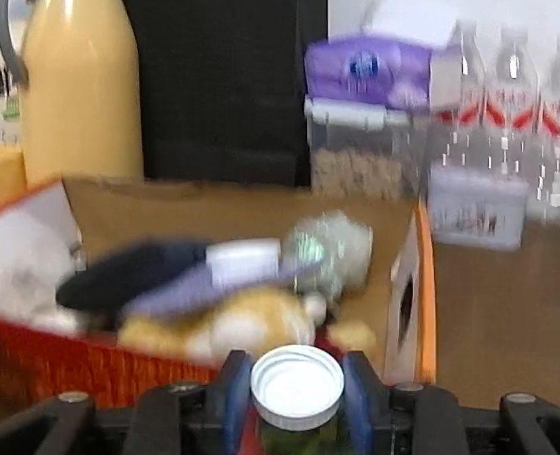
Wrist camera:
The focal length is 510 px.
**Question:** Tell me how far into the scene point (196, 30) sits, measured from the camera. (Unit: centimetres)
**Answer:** Roughly 56.0 centimetres.

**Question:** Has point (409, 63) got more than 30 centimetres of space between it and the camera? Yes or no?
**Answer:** Yes

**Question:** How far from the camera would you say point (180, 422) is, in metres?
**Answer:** I'd say 0.088 metres.

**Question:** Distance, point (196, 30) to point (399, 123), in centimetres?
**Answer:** Roughly 26.1 centimetres in a straight line.

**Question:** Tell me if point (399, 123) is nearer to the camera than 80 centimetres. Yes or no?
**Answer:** Yes

